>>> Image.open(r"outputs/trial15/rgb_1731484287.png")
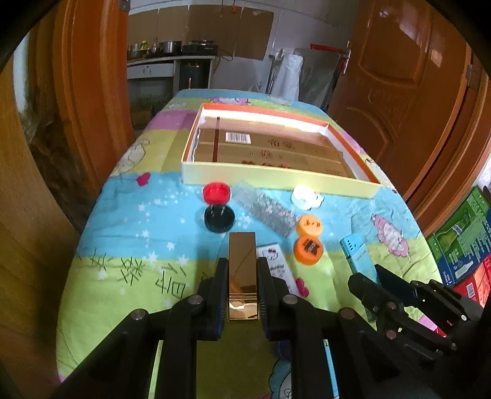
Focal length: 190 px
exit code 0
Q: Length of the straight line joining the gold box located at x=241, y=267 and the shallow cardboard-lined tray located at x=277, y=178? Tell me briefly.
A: Straight line: 14.1 cm.
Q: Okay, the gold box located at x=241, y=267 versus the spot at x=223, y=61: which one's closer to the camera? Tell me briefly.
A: It's the gold box located at x=241, y=267.
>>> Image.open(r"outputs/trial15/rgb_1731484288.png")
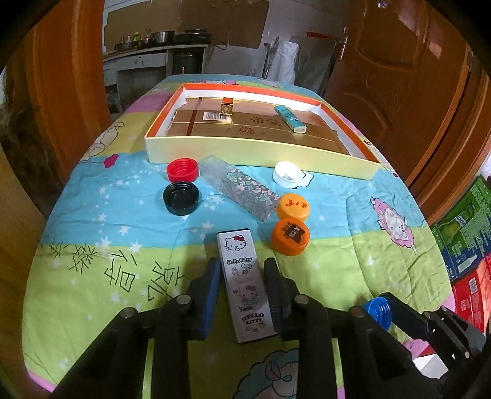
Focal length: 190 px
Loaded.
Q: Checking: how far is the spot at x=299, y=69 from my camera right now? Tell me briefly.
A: The depth is 133.0 cm.
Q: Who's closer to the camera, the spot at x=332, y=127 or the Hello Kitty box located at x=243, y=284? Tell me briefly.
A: The Hello Kitty box located at x=243, y=284 is in front.
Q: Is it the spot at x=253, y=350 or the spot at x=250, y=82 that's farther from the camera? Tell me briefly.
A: The spot at x=250, y=82 lies farther out.
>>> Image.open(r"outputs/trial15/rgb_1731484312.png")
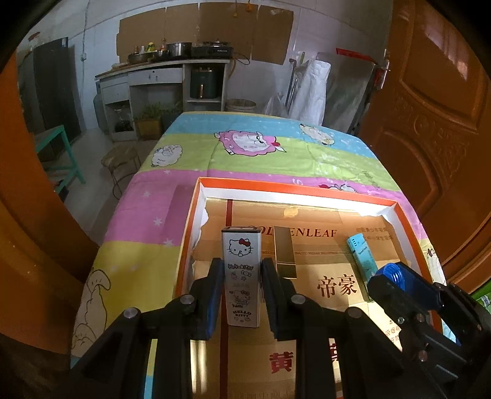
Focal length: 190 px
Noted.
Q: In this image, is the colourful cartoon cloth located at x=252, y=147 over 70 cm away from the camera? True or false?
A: False
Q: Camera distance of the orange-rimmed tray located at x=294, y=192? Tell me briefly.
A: Estimated at 22.0 cm.
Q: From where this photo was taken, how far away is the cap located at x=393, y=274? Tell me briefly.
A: It's 10.0 cm away.
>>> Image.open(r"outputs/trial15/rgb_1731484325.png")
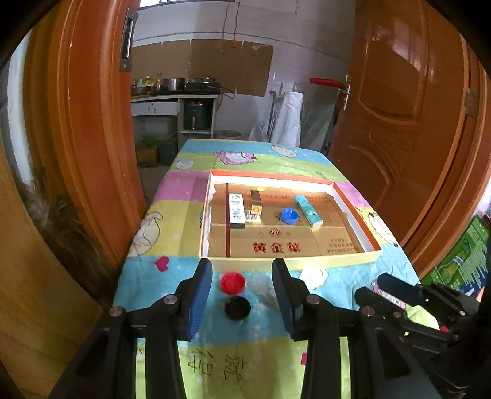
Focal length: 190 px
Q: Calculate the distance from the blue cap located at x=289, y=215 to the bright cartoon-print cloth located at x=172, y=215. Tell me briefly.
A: I'd say 20.4 cm.
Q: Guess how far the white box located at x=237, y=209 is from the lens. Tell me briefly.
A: 31.9 cm, roughly.
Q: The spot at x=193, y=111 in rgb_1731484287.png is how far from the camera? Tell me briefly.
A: 38.2 cm.
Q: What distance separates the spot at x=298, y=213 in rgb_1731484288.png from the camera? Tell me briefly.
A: That's 15.6 cm.
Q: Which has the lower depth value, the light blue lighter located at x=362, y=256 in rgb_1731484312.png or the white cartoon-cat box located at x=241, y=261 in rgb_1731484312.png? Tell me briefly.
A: It looks like the white cartoon-cat box is nearer.
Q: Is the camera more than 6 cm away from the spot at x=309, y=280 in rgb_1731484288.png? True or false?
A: True
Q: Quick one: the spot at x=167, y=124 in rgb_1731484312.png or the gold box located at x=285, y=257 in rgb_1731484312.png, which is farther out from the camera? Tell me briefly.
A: I'd go with the spot at x=167, y=124 in rgb_1731484312.png.
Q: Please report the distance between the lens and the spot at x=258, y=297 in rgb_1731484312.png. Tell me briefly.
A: 11.9 cm from the camera.
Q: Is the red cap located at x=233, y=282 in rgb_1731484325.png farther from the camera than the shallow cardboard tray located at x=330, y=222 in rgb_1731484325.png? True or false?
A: False
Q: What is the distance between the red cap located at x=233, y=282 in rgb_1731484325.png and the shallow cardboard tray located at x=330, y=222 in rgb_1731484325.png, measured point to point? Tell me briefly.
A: Straight line: 23.0 cm.
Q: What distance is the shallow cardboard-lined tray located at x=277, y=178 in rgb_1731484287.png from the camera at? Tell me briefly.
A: Its depth is about 22.3 cm.
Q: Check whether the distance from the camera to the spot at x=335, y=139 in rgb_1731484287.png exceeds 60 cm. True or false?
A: False
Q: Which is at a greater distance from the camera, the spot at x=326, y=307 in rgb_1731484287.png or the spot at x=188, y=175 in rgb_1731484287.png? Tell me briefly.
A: The spot at x=188, y=175 in rgb_1731484287.png lies farther out.
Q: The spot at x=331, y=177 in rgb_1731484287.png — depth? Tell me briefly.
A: It's roughly 22.5 cm from the lens.
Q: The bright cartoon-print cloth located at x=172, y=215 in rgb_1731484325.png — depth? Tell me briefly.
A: 31.0 cm, roughly.
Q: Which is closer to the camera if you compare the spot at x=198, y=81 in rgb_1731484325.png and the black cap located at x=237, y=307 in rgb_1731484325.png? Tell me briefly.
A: The black cap located at x=237, y=307 in rgb_1731484325.png is closer to the camera.
